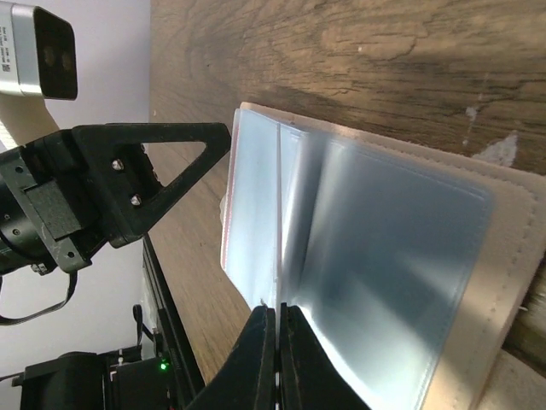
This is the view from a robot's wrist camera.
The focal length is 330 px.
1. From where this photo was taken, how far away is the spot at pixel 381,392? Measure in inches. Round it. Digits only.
4
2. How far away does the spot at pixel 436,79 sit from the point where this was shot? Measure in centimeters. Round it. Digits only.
9
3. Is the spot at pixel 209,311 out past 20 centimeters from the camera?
Yes
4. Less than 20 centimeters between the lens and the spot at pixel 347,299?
Yes
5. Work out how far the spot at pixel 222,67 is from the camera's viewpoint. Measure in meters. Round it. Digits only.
0.23
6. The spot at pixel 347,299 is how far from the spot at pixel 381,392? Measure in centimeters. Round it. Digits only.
3
